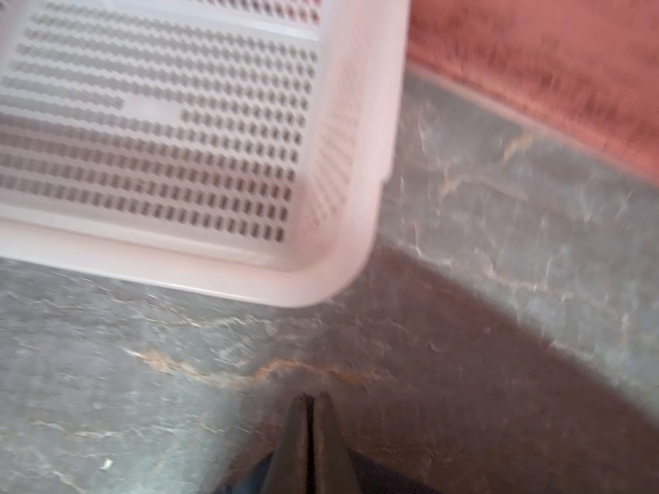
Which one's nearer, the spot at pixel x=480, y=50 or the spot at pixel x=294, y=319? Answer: the spot at pixel x=294, y=319
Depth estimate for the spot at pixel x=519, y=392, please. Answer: approximately 23.5 cm
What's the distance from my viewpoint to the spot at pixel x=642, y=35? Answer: approximately 22.1 cm
